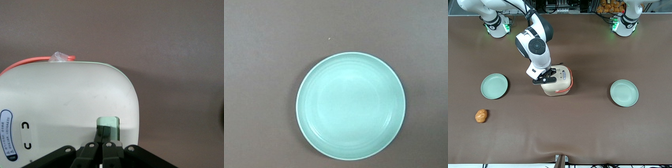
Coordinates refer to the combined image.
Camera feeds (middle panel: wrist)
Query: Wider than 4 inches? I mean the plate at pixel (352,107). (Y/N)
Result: Y
